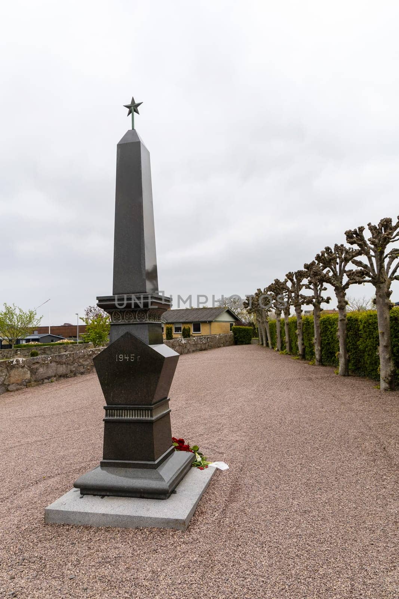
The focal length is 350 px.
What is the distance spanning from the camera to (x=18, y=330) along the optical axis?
3469 centimetres

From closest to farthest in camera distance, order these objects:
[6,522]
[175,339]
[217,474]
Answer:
[6,522] → [217,474] → [175,339]

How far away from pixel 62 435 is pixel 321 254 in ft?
26.9

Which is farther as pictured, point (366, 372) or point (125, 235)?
point (366, 372)

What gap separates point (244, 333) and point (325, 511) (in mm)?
33858

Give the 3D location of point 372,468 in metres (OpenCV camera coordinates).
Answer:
(1.78, 1.73, 3.64)

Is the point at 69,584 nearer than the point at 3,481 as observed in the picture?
Yes

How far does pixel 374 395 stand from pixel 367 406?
927 mm

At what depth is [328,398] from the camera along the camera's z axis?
7.13 meters

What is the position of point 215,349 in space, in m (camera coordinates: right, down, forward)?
(1.22, 3.86, 27.58)

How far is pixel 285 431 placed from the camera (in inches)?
199

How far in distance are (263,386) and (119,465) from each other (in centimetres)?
628

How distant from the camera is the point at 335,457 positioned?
3.96 meters

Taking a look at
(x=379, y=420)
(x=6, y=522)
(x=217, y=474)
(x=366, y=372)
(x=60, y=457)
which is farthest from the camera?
(x=366, y=372)

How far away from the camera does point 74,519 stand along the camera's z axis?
9.01 feet

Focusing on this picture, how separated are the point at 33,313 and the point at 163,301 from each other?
3695 cm

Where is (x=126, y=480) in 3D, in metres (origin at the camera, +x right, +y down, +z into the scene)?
(-0.62, 1.53, 3.00)

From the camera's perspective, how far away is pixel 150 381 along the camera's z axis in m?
3.19

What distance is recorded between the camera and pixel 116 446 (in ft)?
10.5

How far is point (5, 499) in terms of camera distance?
3227mm

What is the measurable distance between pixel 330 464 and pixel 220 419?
2.37 metres

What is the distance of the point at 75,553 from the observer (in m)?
2.38

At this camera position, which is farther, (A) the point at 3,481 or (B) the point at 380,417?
(B) the point at 380,417
